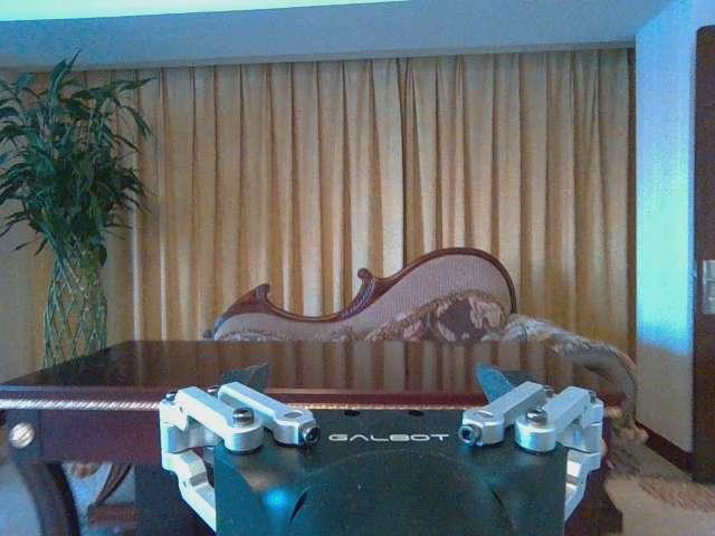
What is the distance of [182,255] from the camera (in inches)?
118.40

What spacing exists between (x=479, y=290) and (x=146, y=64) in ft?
8.346

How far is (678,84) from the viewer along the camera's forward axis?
6.795 ft

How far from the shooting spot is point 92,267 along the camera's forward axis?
242.2 centimetres

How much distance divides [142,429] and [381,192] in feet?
7.596

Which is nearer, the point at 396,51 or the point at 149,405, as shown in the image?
the point at 149,405

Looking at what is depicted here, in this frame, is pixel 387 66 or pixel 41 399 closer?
pixel 41 399

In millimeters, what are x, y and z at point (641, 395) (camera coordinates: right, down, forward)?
(1586, 686, 2376)

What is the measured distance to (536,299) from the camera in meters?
2.898

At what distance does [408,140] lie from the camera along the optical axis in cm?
290.9

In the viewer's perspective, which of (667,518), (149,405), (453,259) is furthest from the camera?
(453,259)

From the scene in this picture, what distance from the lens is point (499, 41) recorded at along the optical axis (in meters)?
2.572

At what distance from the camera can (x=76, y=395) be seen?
33.22 inches

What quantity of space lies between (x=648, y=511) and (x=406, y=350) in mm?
1467

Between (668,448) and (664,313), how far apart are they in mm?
675

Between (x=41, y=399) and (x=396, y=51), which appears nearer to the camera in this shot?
(x=41, y=399)

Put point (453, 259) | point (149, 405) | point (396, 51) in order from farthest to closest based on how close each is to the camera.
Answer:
point (396, 51) > point (453, 259) > point (149, 405)

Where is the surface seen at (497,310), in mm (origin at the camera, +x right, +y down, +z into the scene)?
(696, 192, 2099)

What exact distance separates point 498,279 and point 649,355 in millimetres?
907

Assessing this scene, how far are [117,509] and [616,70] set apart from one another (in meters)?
3.601

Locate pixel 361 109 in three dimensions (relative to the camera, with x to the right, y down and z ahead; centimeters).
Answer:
(5.7, -107.4, 290.1)

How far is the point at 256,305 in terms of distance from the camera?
242.8 centimetres

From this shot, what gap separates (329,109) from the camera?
2913 mm
